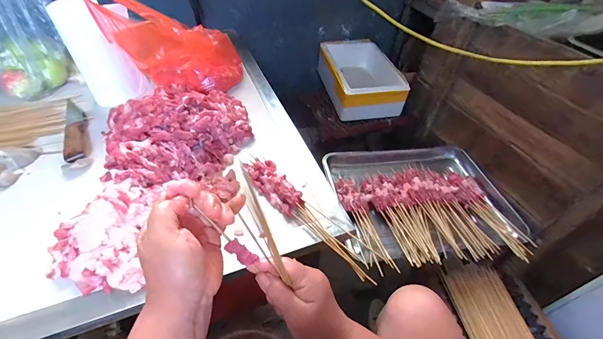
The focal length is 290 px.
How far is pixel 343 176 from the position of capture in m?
0.782

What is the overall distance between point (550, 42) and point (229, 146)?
761 mm

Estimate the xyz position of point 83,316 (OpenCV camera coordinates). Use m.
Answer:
(-0.281, 0.189, 0.373)

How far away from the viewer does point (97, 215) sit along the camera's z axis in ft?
1.325

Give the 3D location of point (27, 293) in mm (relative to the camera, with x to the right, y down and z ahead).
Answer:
(-358, 162, 378)

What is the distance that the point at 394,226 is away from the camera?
2.163 feet

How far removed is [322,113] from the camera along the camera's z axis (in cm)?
104.3

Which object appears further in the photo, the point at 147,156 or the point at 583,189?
the point at 583,189

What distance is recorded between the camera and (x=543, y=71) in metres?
0.658

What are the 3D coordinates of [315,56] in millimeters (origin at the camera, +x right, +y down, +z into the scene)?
(57, -452, 1153)

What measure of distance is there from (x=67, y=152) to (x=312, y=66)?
2.940 ft

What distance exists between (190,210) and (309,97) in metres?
0.937

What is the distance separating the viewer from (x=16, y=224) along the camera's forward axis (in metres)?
0.444

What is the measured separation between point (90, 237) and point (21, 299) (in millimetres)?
110

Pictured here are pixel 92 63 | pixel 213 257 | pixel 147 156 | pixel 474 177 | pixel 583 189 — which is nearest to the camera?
pixel 213 257

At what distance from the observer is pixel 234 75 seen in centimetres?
74.1

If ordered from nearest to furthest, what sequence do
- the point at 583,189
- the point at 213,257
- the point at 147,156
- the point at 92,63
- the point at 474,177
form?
the point at 213,257 < the point at 147,156 < the point at 92,63 < the point at 583,189 < the point at 474,177

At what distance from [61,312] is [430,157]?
0.902m

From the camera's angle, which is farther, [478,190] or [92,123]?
[478,190]

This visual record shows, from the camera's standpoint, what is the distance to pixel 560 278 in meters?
0.708

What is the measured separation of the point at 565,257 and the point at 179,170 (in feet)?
2.909

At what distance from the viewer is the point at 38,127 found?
0.603 meters

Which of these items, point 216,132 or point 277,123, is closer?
point 216,132
